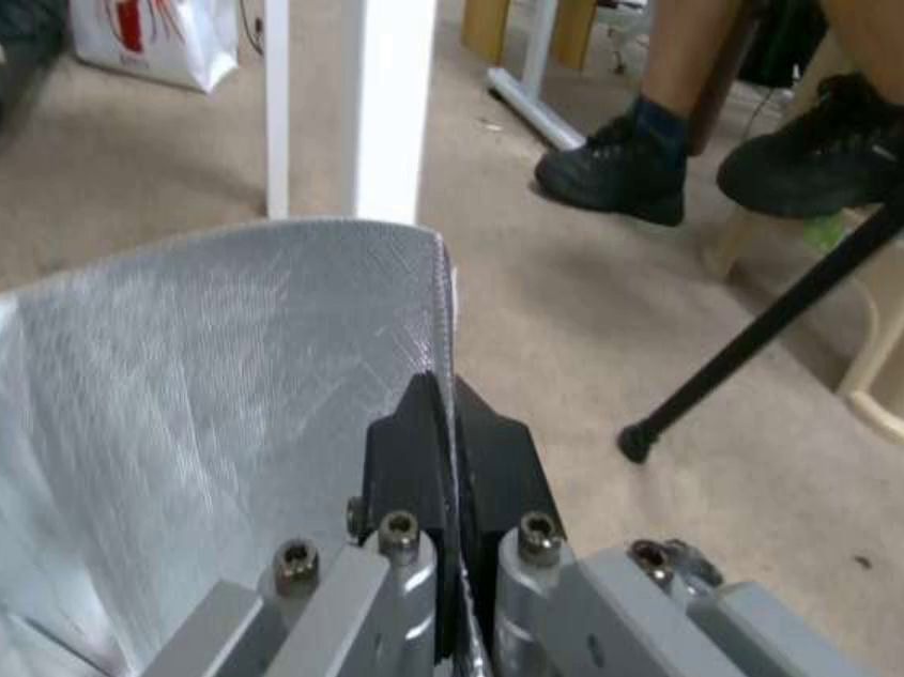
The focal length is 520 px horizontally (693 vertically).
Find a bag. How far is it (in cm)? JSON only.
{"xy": [173, 41], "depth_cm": 106.5}
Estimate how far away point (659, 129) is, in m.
0.945
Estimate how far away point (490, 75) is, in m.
1.411
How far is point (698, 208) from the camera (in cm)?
107.3
